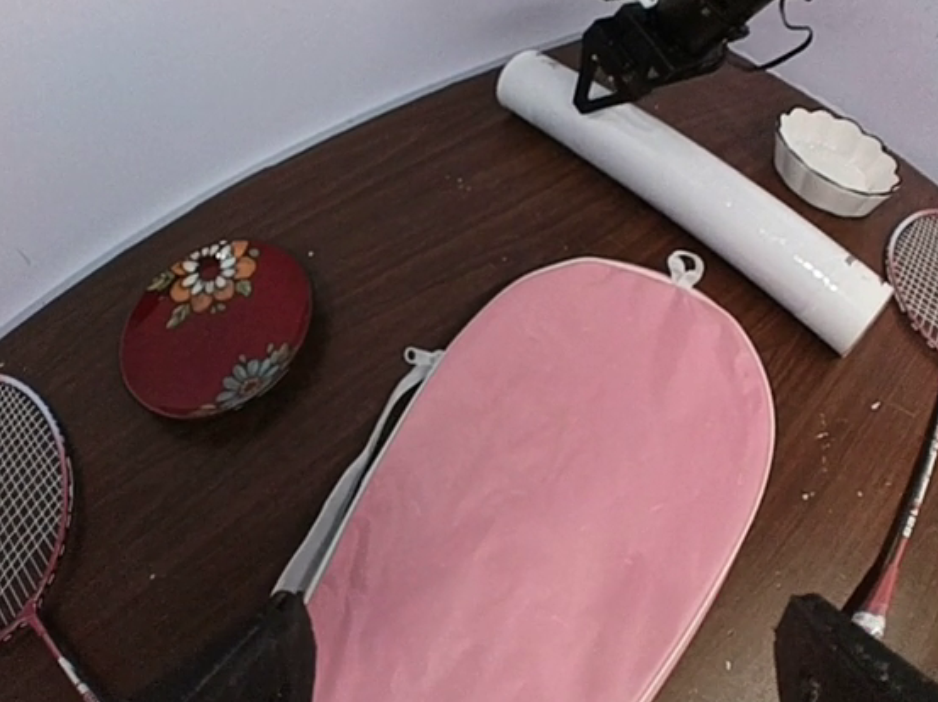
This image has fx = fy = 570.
Input: Compared with panning left, does panning the camera right carry less or more chance of the small round dish at pixel (214, 331) blocking the middle of the view?
Output: less
Input: Scanning sideways across the image, starting from which edge, left or right, would the small round dish at pixel (214, 331) turn up sooner?
Output: left
Input: The long white tube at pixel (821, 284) would fall on which page of a book spread, right or left, if the image is printed mirrored?
Output: left
